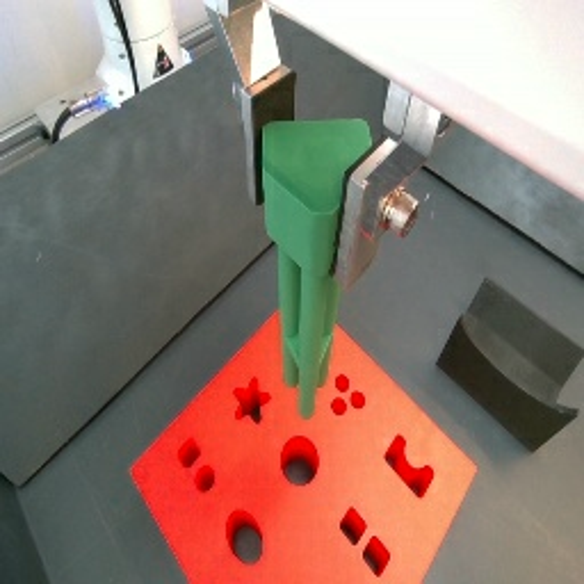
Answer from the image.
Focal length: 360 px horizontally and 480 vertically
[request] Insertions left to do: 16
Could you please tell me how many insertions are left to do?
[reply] There are 16 insertions left to do.
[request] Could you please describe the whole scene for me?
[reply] A metal gripper is holding a green object with a chunky top and slender prongs pointing downward. Below it, a red board with variously shaped holes lies on a grey surface, with a dark curved block off to the right. Grey panels stand around the work area, and part of a white machine with a cable is visible at the upper left.
[request] What's the spatial distance between the surface at [313, 144] and the red board at pixel [245, 468] (mm)?
[reply] Roughly 257 millimetres.
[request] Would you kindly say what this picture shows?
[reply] The picture shows a metal gripper holding a green pronged piece above a red board with cut-out holes, with a dark curved block nearby.
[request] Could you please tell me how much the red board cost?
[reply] I'm sorry, but the board's price can't be told from the photo.
